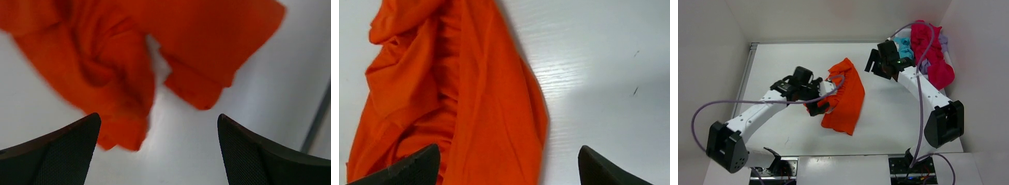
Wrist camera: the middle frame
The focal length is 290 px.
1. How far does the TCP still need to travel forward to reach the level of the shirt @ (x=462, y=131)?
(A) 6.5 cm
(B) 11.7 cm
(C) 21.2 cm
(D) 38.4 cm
B
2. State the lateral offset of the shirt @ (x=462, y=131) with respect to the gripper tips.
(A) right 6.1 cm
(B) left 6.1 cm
B
